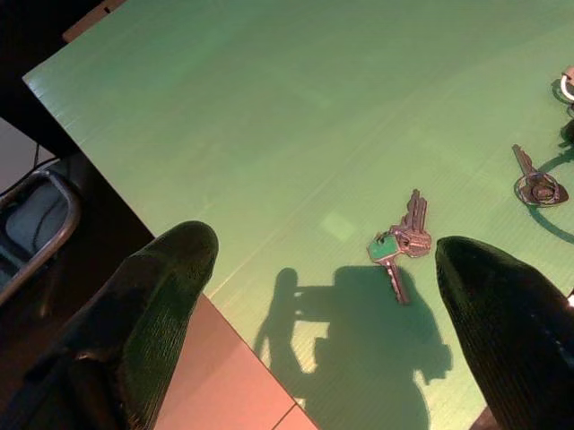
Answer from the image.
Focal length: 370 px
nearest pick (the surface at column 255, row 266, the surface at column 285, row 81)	The surface at column 255, row 266.
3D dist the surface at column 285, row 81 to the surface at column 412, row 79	11.2 centimeters.
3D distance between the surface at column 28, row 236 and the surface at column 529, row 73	77.9 centimeters.
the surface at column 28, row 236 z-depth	65.7 centimeters.
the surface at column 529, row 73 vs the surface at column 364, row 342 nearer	The surface at column 364, row 342.
